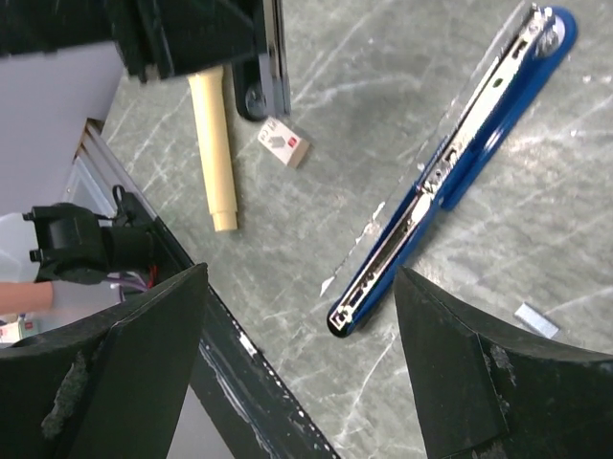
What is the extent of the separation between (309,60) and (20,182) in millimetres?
585

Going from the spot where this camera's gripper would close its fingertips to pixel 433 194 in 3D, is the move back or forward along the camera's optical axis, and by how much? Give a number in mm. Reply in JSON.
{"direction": "forward", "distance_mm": 127}

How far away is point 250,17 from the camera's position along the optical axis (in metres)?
0.254

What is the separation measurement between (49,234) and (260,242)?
233 millimetres

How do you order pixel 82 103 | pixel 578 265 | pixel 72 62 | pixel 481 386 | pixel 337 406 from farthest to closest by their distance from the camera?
pixel 82 103 → pixel 72 62 → pixel 337 406 → pixel 578 265 → pixel 481 386

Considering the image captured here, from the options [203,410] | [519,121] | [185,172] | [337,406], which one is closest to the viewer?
[519,121]

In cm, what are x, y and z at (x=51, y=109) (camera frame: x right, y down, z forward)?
(-43.1, -19.4, 61.3)

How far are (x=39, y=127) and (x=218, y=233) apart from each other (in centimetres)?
41.7

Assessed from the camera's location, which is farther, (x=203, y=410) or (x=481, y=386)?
(x=203, y=410)

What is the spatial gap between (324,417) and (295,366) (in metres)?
0.054

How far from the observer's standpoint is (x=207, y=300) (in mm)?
462

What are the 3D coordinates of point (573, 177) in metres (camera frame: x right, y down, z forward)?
(0.173, -0.033, 0.248)

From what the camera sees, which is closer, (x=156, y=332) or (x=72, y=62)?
(x=156, y=332)

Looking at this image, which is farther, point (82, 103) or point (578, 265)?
point (82, 103)

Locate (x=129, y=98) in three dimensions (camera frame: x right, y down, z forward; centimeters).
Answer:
(-28.9, -20.4, 58.8)

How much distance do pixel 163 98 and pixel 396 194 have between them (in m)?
0.386

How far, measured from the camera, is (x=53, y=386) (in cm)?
6.2

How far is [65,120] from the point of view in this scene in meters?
0.639

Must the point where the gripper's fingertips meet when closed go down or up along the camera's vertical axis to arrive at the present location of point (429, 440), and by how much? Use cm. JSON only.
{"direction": "down", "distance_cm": 4.1}

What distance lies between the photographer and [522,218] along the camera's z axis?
265mm

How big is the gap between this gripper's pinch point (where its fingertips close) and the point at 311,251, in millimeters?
223

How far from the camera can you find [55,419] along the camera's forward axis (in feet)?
0.209

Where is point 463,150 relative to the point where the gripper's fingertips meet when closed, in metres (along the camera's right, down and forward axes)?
(0.110, -0.072, 0.113)

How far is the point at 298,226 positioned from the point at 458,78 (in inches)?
7.67

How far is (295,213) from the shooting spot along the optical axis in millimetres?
385

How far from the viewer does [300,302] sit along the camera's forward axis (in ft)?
1.244

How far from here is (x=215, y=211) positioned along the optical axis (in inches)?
16.32
